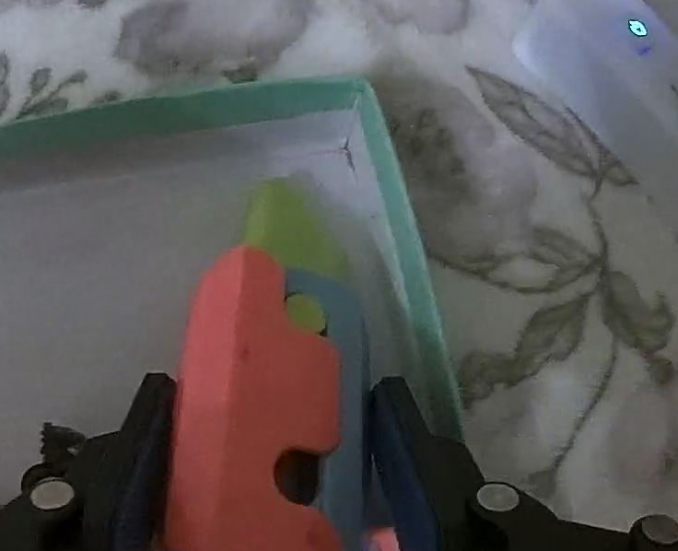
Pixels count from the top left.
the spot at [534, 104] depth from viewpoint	186 mm
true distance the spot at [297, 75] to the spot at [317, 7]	32 mm
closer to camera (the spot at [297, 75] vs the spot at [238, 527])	the spot at [238, 527]
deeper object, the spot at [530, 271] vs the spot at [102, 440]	the spot at [530, 271]
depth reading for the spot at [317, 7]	183 mm
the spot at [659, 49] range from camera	169 mm
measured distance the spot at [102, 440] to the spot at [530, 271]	129 mm
